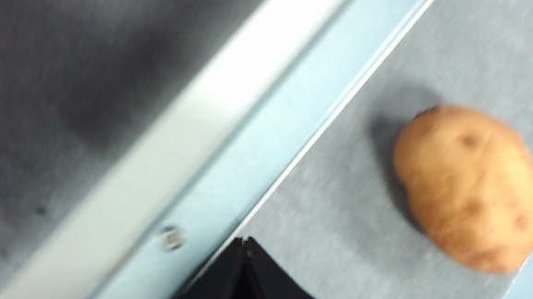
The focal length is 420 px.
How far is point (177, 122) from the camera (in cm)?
17.2
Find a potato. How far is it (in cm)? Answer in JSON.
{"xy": [463, 166], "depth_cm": 20.4}
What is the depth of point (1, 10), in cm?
18.6
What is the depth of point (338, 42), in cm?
16.3
